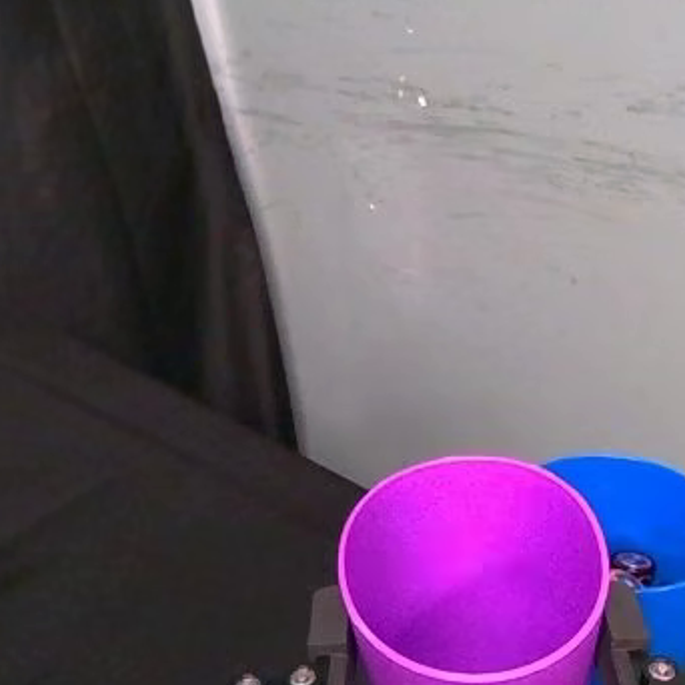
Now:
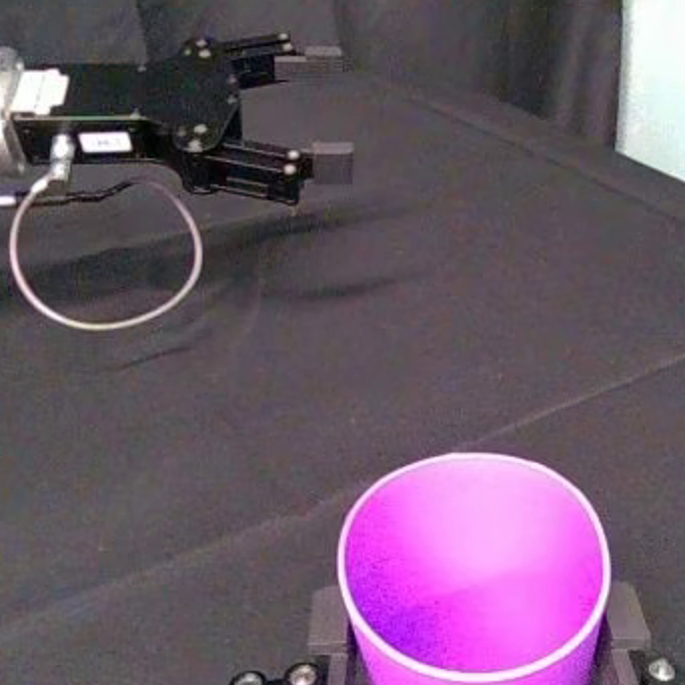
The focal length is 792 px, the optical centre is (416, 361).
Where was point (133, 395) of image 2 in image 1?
out of view
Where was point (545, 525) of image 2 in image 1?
moved
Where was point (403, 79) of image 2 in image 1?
[27, 350]
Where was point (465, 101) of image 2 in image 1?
[95, 375]
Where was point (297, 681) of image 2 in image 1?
on the gripper
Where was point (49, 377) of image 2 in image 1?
out of view
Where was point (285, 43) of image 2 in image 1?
out of view
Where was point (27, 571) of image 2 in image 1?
out of view
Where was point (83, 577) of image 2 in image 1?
out of view
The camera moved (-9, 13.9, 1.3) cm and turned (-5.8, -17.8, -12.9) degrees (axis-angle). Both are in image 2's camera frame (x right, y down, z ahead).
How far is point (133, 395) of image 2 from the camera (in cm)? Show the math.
In image 1: out of view, so can't triangulate
Depth ~ 36.4 cm
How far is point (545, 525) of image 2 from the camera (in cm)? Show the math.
In image 1: it moved, so can't triangulate
Depth ~ 16.6 cm
